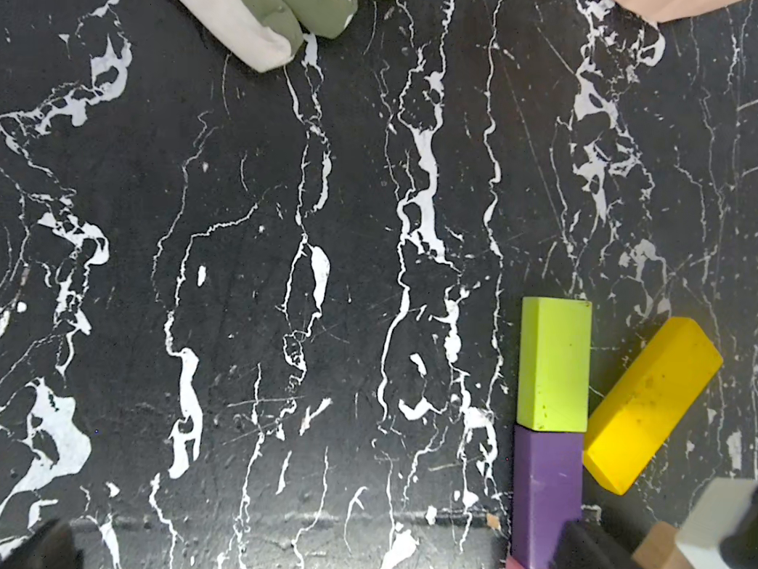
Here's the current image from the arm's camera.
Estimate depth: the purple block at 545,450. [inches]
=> 9.2
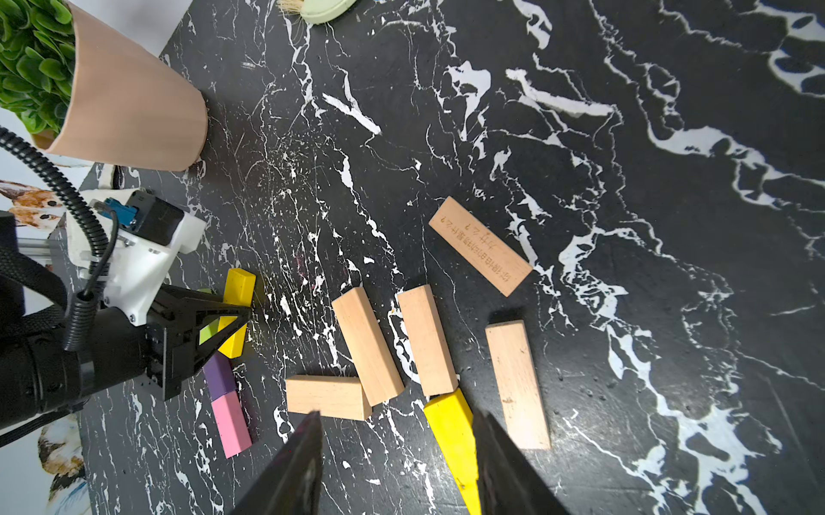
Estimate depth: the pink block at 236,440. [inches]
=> 12.4
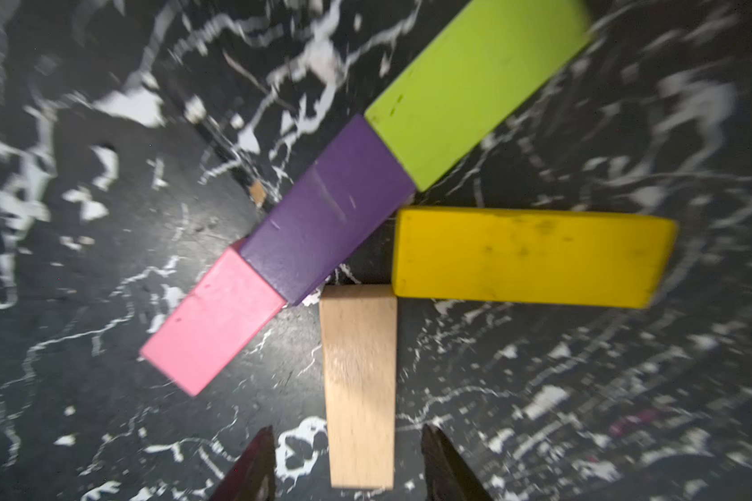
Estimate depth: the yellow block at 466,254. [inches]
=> 4.1
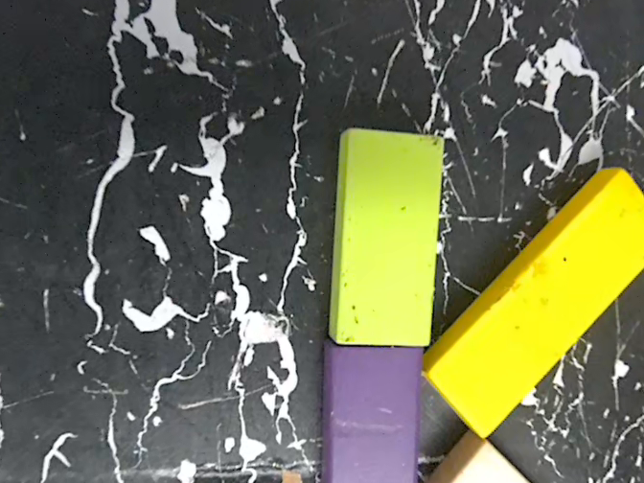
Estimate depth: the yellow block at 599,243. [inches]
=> 8.3
